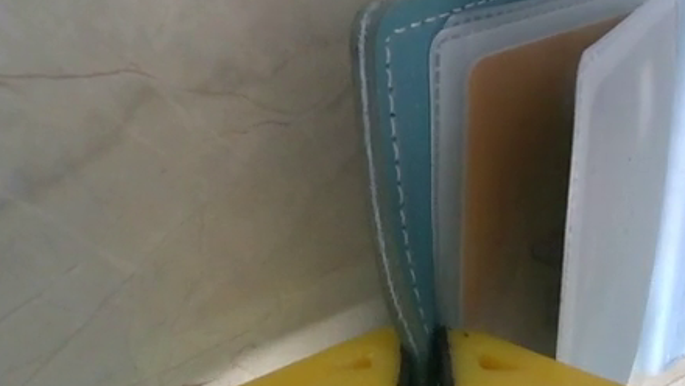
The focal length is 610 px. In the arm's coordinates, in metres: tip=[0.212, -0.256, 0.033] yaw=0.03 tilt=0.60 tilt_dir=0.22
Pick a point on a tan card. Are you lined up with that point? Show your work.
Tan card: at (517, 176)
Going straight down, the gripper lands at: (368, 303)
Error right in the image ≈ 0.020 m
Error up in the image ≈ 0.024 m
Image right, in the arm's axes = (cos(yaw), sin(yaw)) = (cos(0.03), sin(0.03)) = (1.000, 0.030)
Image up, in the arm's axes = (-sin(yaw), cos(yaw)) = (-0.030, 1.000)
Move = error right × image right + error up × image up = 0.020 × (1.000, 0.030) + 0.024 × (-0.030, 1.000) = (0.019, 0.025) m
New position = tip + move = (0.212, -0.256) + (0.019, 0.025) = (0.231, -0.231) m
Distance to move = √(0.019² + 0.025²) = 0.031 m
Lined up (within 0.02 m)? 0.031 ≥ 0.02, so no
